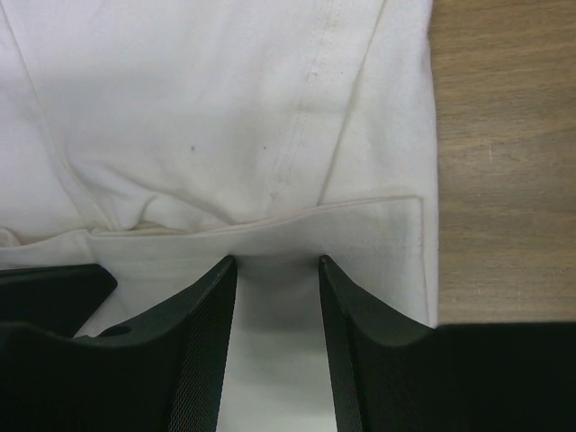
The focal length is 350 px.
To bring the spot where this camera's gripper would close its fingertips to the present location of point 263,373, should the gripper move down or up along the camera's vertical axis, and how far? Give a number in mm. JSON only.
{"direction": "down", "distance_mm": 52}

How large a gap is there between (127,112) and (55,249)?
0.074 m

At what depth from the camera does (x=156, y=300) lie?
16.5 cm

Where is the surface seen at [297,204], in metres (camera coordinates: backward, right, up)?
(-0.144, 0.003, 0.005)

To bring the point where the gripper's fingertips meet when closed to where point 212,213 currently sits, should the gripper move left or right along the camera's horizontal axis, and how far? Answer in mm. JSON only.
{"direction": "left", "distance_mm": 27}

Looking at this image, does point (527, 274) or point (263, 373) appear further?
point (263, 373)

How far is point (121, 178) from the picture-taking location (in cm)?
15.6

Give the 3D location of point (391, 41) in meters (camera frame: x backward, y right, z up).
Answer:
(-0.133, 0.039, 0.067)

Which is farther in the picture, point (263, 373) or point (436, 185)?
point (263, 373)

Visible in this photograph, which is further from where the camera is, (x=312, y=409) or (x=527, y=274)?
(x=312, y=409)

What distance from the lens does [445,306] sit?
14.7 centimetres

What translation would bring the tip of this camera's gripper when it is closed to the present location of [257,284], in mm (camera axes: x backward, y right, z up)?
(-6, -8, -10)

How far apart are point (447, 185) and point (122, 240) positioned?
0.460 feet

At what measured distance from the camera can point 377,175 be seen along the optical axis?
0.139 m

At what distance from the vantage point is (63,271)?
14.7 cm

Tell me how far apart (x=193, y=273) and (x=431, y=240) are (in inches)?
4.02

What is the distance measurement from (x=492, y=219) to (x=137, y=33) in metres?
0.165

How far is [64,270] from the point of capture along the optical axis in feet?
0.488

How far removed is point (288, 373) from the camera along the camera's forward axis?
6.30 inches

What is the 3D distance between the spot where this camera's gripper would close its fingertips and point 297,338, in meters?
0.036

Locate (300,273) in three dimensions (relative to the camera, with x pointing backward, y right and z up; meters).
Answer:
(-0.150, 0.004, -0.023)

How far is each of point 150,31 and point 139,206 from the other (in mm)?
74

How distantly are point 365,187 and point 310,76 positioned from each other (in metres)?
0.049

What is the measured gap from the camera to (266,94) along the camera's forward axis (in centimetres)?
14.3

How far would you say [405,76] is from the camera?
0.133 meters
